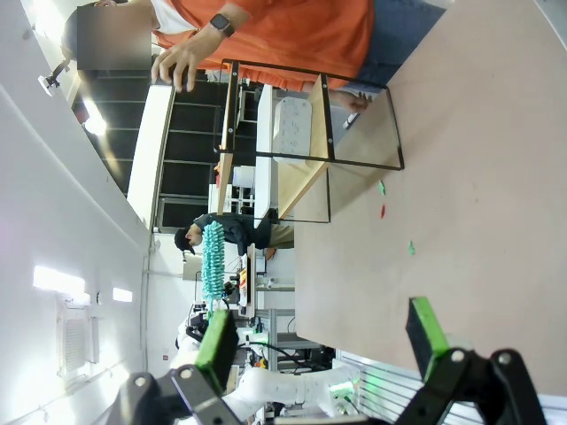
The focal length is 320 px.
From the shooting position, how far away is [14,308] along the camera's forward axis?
1.743m

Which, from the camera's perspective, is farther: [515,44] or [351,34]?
[351,34]

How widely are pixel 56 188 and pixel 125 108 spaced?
3142mm

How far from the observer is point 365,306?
69.8 cm

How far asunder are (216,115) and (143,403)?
578.6cm

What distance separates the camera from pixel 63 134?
2.354m

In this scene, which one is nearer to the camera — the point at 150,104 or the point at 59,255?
the point at 59,255

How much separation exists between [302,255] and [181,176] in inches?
180.52

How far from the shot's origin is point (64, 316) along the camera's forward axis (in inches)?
102.00

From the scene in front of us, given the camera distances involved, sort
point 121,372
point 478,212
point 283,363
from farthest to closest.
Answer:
1. point 121,372
2. point 283,363
3. point 478,212

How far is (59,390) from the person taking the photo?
2.305 metres

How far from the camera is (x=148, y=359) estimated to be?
16.979 feet

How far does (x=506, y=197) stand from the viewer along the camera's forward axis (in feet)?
1.092

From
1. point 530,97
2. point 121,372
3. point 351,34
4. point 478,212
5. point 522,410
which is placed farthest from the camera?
point 121,372

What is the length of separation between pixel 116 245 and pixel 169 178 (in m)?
1.639

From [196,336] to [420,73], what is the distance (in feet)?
3.517

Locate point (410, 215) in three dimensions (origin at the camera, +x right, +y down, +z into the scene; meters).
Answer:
(0.237, -0.012, 0.545)

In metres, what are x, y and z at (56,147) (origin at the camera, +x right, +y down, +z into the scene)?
(-1.907, -0.645, 2.273)

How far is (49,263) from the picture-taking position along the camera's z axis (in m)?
2.338

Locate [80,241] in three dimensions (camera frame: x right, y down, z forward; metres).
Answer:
(-2.101, 0.202, 2.993)

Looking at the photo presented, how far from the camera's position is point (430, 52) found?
0.471 m

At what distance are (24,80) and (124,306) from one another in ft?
12.410

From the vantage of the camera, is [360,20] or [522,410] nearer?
[522,410]
